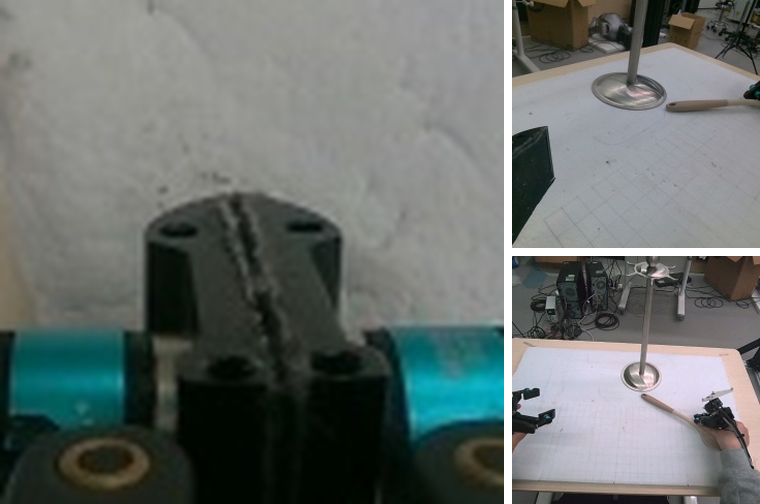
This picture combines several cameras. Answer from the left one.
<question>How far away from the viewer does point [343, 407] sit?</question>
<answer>Around 7.5 cm</answer>
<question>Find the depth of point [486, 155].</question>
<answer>Around 11.7 cm</answer>
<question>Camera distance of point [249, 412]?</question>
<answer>Around 7.3 cm</answer>
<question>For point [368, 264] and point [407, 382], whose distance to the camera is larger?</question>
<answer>Point [368, 264]</answer>
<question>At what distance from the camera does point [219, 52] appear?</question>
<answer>Around 11.8 cm</answer>
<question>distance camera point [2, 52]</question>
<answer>Around 11.7 cm</answer>
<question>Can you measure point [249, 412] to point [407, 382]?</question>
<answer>Around 1.3 cm</answer>
